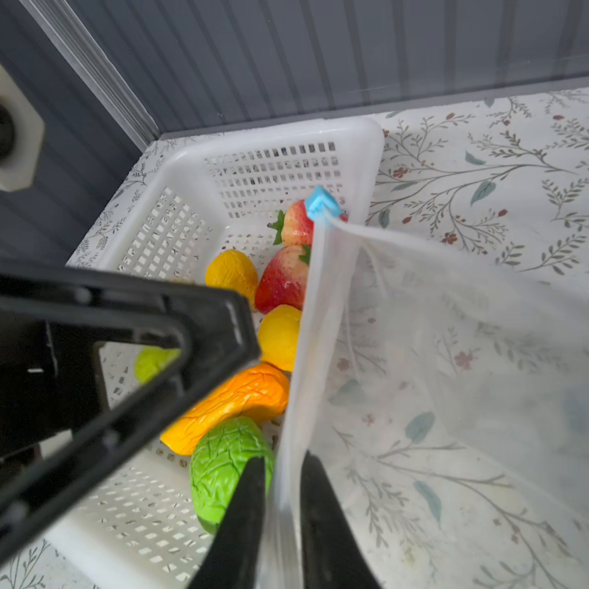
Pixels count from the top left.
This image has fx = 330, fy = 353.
The gripper needs to line up with the orange gourd @ [237, 403]; what side-to-side move does that take? For the orange gourd @ [237, 403]: 3.4 cm left.
Would the gripper still be short of the orange gourd @ [237, 403] after advancing 9 cm in the direction it points? Answer yes or no. yes
